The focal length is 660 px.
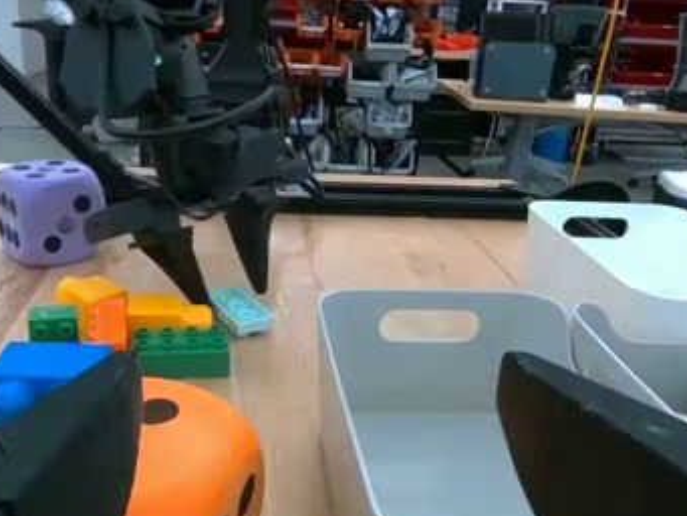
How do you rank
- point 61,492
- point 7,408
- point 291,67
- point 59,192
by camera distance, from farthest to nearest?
point 291,67 → point 59,192 → point 7,408 → point 61,492

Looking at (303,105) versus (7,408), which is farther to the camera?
(303,105)

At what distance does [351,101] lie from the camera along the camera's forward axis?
2.371 meters

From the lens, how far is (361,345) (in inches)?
14.72

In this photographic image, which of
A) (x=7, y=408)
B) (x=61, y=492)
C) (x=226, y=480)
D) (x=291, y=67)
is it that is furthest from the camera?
(x=291, y=67)

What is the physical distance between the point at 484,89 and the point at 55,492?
2.550m

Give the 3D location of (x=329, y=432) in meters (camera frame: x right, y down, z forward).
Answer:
(-0.008, 0.085, 0.318)

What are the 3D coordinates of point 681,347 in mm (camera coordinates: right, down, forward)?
(192, 52, 398)

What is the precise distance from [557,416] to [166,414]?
7.24 inches

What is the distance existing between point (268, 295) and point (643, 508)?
470mm

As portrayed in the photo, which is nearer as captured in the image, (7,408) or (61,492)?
(61,492)

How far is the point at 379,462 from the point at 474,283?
27.6 cm

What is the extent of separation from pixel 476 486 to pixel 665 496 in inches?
11.35

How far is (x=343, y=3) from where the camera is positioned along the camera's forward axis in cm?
223.9

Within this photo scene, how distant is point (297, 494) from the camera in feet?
1.068

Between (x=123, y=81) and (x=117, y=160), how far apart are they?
0.356 metres

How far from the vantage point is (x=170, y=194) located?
16.92 inches

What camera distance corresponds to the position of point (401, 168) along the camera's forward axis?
8.176ft

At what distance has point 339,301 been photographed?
361mm

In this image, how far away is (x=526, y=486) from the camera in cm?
10.1

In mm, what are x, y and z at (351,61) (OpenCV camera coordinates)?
(18, -688, 2311)

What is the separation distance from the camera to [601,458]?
83 mm

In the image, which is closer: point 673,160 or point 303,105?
point 303,105
